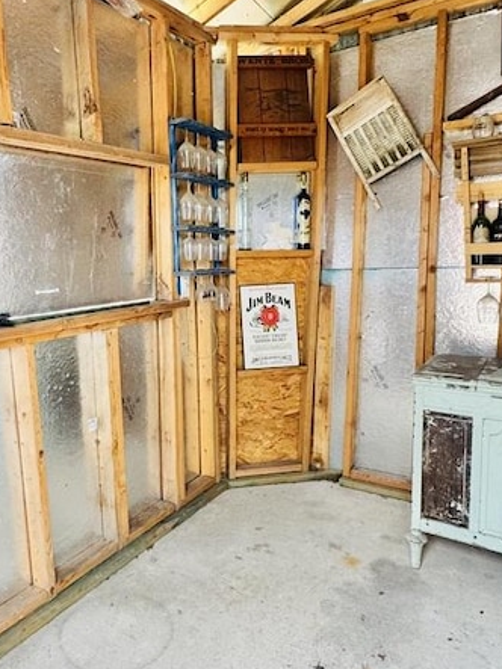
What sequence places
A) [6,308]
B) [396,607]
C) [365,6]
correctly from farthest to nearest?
[365,6]
[396,607]
[6,308]

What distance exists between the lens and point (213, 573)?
2571 mm

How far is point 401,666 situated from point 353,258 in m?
2.12

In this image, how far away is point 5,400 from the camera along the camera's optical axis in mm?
1998

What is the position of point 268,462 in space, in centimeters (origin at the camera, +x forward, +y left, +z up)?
(361, -8, -84)

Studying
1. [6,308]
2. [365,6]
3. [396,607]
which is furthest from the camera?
[365,6]

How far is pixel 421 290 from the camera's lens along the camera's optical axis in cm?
324

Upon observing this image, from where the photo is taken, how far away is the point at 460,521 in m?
2.63

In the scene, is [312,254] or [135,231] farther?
[312,254]

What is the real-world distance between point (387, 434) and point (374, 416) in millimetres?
130

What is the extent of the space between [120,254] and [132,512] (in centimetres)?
140

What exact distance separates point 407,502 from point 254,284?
156cm

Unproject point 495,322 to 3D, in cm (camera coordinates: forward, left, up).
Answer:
(314, -127, 8)

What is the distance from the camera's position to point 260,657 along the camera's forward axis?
6.77ft

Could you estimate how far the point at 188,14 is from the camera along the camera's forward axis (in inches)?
117

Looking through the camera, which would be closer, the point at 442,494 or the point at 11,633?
the point at 11,633

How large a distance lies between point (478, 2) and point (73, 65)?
217cm

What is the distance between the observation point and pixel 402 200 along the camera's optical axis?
328 centimetres

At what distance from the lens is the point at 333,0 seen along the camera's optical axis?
3286mm

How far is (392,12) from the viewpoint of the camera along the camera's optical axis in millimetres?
3085

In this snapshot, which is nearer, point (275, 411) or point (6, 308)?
point (6, 308)

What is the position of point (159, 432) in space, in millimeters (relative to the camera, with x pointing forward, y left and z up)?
(3008, 542, -556)

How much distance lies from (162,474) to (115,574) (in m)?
0.66
